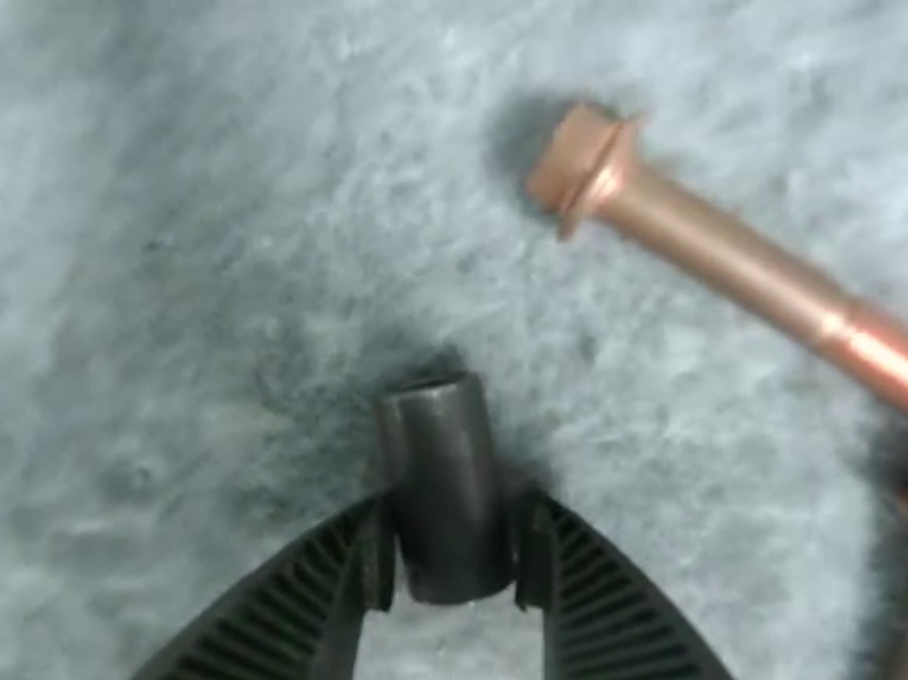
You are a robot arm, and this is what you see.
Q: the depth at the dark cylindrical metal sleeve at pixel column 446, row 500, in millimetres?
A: 106 millimetres
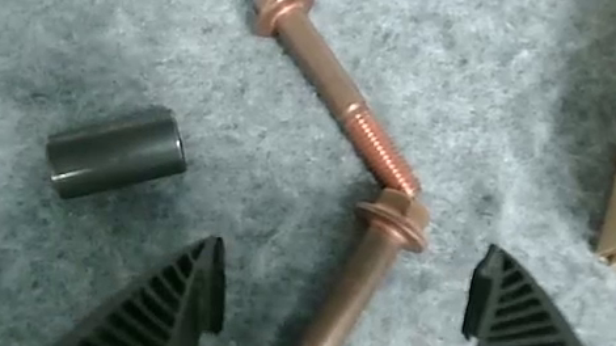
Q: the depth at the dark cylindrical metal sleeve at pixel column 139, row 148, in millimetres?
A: 150 millimetres
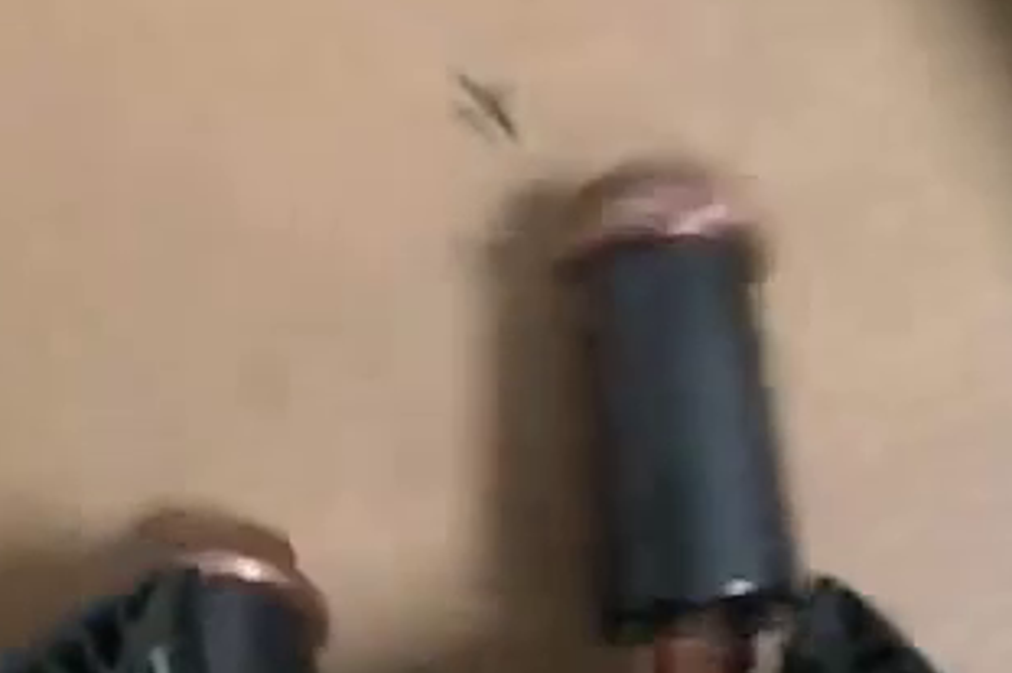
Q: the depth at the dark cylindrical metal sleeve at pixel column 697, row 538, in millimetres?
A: 132 millimetres
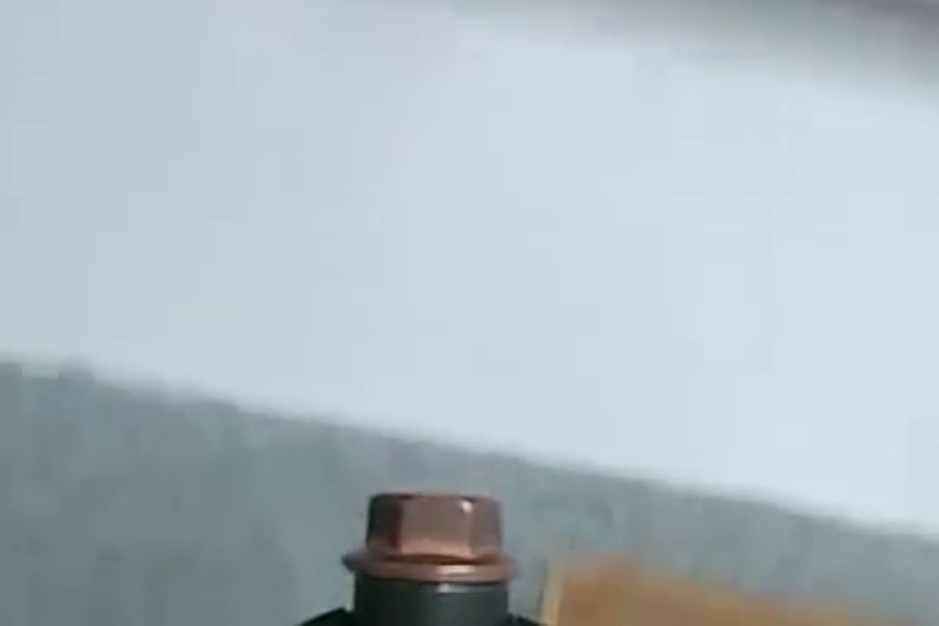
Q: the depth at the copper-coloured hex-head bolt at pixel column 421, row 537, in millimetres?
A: 114 millimetres
